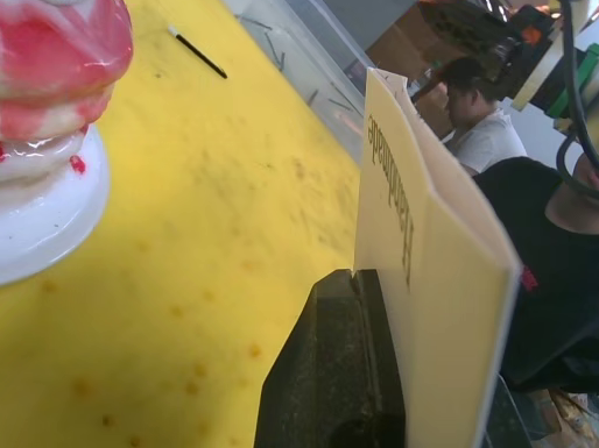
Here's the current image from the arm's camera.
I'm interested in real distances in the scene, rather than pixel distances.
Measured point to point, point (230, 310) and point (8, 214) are 90 mm apart.
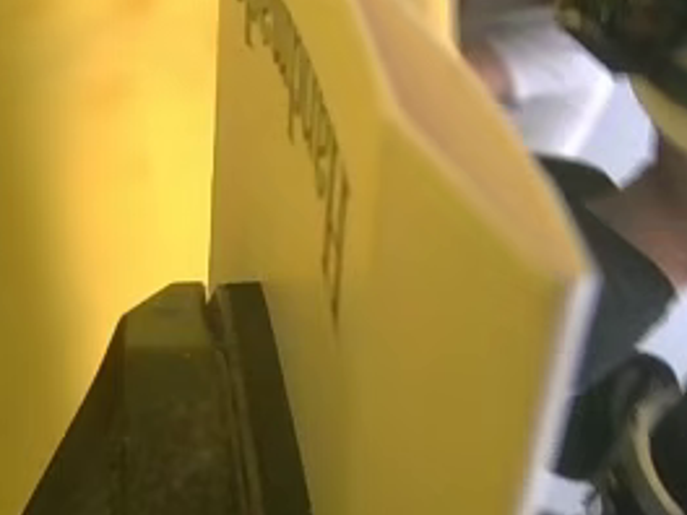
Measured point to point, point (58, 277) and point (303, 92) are 66 mm apart.
